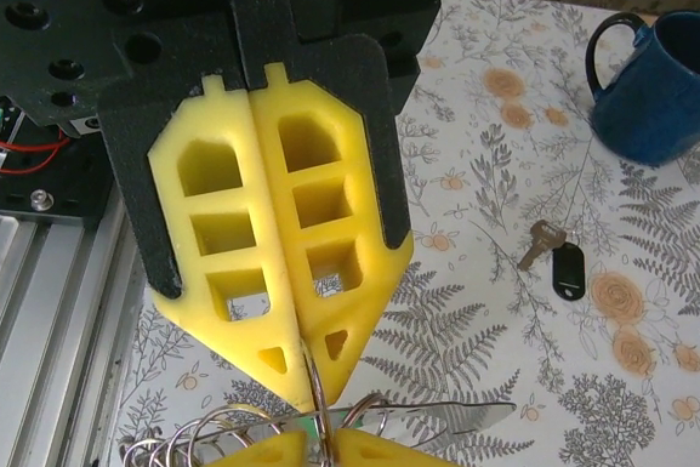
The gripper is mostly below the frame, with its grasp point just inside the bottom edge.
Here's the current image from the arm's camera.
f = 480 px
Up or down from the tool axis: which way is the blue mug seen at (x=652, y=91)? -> Up
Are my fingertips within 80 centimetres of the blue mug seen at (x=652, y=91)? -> Yes
